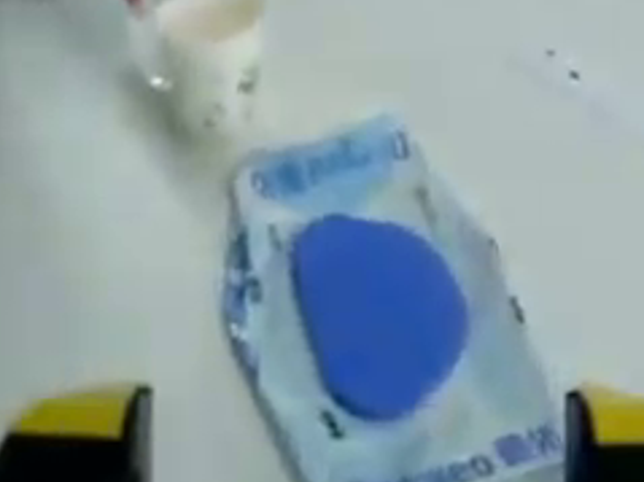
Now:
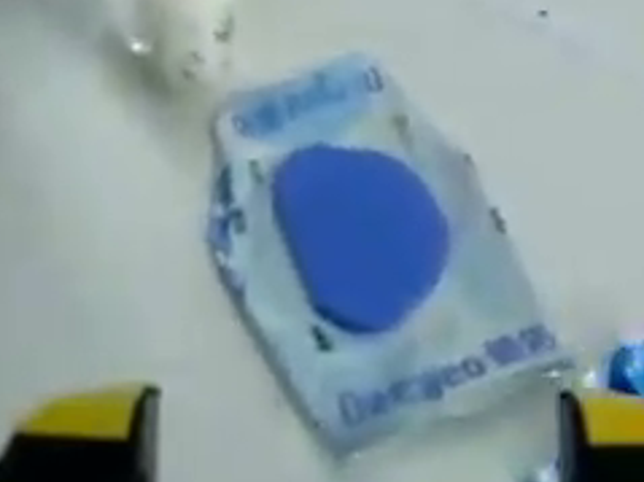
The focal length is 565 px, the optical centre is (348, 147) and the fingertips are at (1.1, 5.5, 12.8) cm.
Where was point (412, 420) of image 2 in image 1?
out of view
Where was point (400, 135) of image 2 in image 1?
[422, 209]
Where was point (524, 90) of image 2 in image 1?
[550, 161]
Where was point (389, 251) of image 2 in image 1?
[406, 333]
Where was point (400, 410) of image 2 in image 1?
out of view
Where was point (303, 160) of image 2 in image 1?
[322, 229]
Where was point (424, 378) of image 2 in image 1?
[432, 475]
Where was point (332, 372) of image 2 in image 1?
[342, 461]
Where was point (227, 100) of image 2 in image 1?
[248, 157]
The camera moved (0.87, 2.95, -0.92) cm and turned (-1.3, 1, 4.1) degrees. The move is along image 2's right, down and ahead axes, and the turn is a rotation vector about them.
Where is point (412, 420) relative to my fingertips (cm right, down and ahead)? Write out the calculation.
In image 1: out of view, so can't triangulate
Depth ≈ 17.7 cm
Right of the camera ≈ 2.2 cm
Down from the camera ≈ 9.4 cm
From the fingertips = (right, down, depth) − fingertips = (2.2, 9.4, 17.7) − (1.1, 5.5, 12.8) = (1.1, 3.9, 4.9) cm
Is that point where the fingertips would close? no
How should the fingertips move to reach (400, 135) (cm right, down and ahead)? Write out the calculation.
In image 1: (422, 209)
Lens distortion: small
With the camera's turn undone = (422, 209) rotated by (1.3, -1, -4.1) degrees = (416, 191)
Shift in y = 191 − 135 = 56 px
Pixels from centre = 191 − 147 = 44 px
Depth = (focal length × move down − pixels from centre × move ahead) ÷ shift = (565 × 2.95 − 44 × (-0.92)) ÷ 56 = (1666.75 − (-40.48)) ÷ 56 = 1707.23 ÷ 56 = 30.5 cm
Right of the camera = (x − centre x) × depth ÷ focal length = (400 − 348) × 30.5 ÷ 565 = 2.8 cm
Down from the camera = (y − centre y) × depth ÷ focal length = (135 − 147) × 30.5 ÷ 565 = -0.6 cm
From the fingertips = (right, down, depth) − fingertips = (2.8, -0.6, 30.5) − (1.1, 5.5, 12.8) = (1.7, -6.1, 17.7) cm
Is that point where the fingertips would close? no
